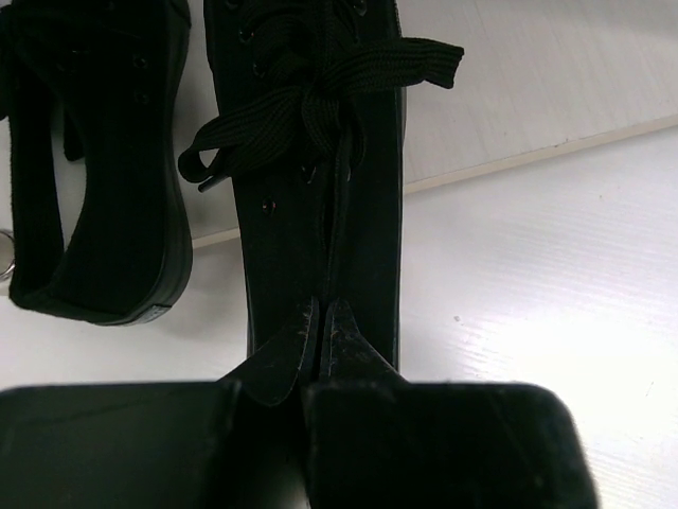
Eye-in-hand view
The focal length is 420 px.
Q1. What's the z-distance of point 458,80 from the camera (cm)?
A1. About 23.3 cm.

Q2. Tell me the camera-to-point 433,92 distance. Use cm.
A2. About 23.3 cm.

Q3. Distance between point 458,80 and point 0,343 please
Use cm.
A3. About 35.2 cm.

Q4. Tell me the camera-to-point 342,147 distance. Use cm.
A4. About 14.4 cm.

